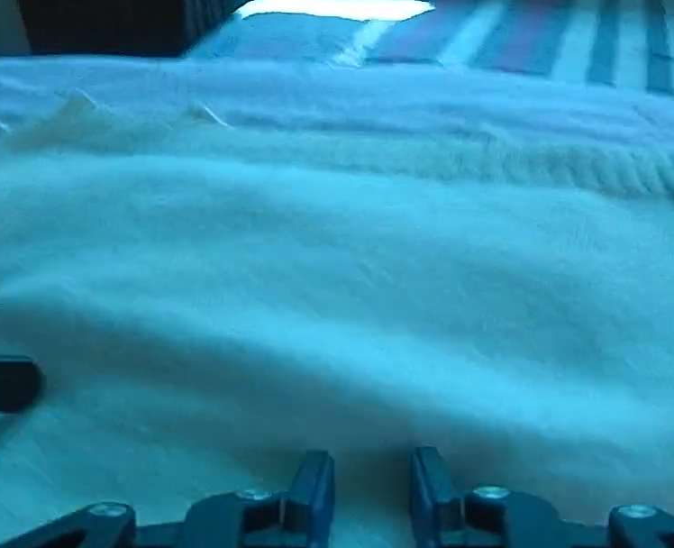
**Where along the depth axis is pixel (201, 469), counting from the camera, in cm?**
roughly 18 cm

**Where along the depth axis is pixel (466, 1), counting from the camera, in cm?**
roughly 145 cm

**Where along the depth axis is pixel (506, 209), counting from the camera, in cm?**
roughly 25 cm

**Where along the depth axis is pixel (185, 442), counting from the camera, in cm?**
roughly 19 cm

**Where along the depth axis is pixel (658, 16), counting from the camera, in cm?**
roughly 129 cm

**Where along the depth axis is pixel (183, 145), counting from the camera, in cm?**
roughly 35 cm

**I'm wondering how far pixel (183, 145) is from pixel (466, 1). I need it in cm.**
roughly 130 cm

